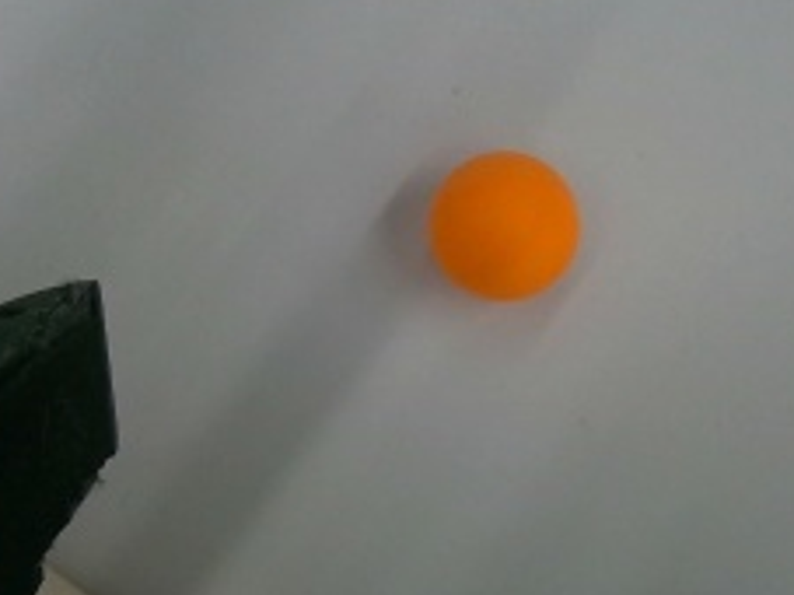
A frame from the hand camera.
narrower than 5 centimetres, the orange ball at (505, 211)?
Yes.
Estimate the distance from the camera to the orange ball at (505, 211). I need it in cm. Round it. Spell it out.
Nineteen centimetres.
